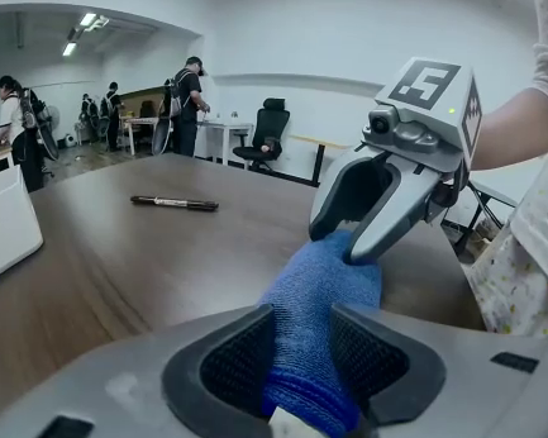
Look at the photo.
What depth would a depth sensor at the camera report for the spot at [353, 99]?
It's roughly 1895 millimeters from the lens.
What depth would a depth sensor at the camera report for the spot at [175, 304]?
It's roughly 145 millimeters from the lens.
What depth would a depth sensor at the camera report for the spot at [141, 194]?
It's roughly 316 millimeters from the lens.
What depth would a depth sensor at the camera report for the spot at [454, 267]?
It's roughly 188 millimeters from the lens.
